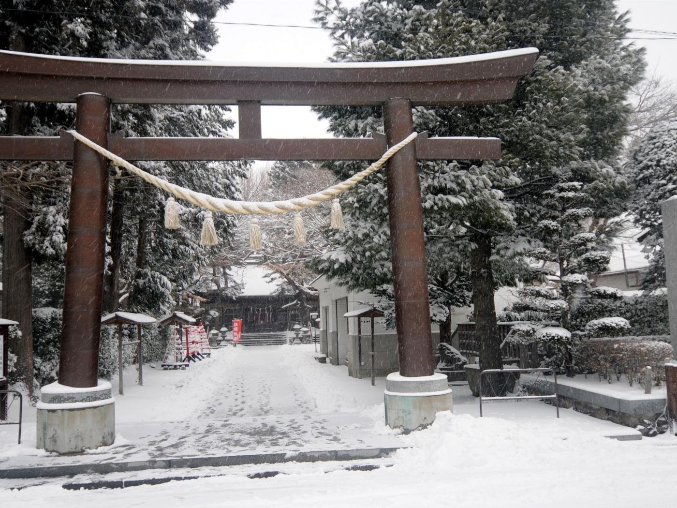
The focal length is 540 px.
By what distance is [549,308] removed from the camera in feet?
33.2

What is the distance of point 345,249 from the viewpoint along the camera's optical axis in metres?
12.2

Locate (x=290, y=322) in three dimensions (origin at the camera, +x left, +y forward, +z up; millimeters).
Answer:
(3670, 41622, -5239)

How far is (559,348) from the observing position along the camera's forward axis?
36.7 feet

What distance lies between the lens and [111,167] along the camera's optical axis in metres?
13.8

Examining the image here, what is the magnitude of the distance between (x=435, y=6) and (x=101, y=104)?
7.82 meters

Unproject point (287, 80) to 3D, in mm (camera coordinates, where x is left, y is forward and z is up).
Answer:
(733, 7918, 2530)

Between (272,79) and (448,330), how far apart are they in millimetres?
9867

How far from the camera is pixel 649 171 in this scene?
1213 centimetres

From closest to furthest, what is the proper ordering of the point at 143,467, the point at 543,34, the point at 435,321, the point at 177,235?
the point at 143,467 < the point at 543,34 < the point at 435,321 < the point at 177,235

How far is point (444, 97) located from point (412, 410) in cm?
466

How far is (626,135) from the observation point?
1141 cm

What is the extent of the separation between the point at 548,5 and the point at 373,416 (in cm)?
899

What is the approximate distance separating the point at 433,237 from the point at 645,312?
614 centimetres

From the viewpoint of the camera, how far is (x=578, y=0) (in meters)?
11.4

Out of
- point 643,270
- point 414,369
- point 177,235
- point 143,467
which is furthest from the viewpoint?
point 643,270

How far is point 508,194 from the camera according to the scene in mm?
11735

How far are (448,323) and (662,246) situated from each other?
5.72 m

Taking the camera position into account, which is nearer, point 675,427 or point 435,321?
point 675,427

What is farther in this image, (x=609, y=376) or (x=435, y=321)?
(x=435, y=321)

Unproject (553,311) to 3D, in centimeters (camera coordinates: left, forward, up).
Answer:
(-406, 1018, -109)

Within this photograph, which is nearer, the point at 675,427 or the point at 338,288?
the point at 675,427

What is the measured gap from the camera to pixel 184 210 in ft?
55.6
